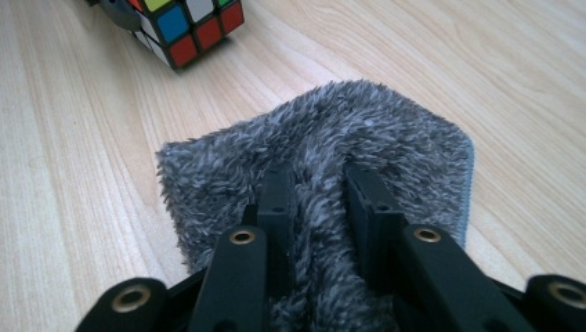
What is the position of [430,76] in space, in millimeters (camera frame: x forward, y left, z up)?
(190, -88, 57)

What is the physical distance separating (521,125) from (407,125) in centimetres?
9.2

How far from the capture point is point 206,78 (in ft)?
0.596

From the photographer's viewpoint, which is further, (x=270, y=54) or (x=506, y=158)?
(x=270, y=54)

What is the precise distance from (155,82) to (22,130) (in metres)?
0.072

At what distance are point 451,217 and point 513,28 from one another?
188mm

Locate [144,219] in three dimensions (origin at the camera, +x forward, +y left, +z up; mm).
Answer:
(137, 67, -24)

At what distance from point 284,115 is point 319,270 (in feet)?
0.216

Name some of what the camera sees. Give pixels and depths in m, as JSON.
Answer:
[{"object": "grey fluffy cloth", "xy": [332, 166], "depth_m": 0.108}]

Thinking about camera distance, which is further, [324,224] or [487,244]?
[487,244]

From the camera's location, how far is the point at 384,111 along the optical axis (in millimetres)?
134

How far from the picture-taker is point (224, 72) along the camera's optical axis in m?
0.184

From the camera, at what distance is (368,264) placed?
7.9 centimetres

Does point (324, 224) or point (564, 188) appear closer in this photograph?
point (324, 224)

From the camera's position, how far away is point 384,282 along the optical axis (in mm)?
80

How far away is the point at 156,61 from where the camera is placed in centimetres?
18.7

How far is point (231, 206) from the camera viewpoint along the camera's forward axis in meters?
0.112

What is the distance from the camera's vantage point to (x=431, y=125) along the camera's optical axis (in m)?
0.149
